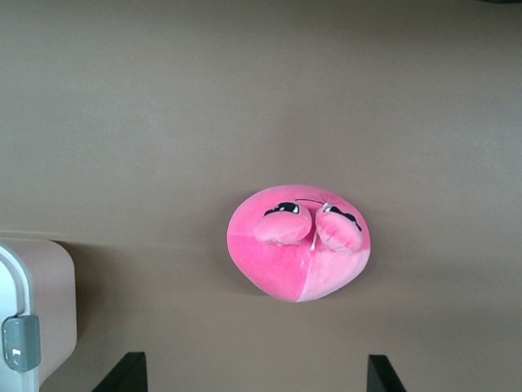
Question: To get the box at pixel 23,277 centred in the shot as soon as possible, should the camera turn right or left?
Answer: left

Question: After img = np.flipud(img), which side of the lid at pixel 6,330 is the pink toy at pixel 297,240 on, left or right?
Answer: right

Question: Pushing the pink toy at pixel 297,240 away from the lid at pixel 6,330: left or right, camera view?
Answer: right

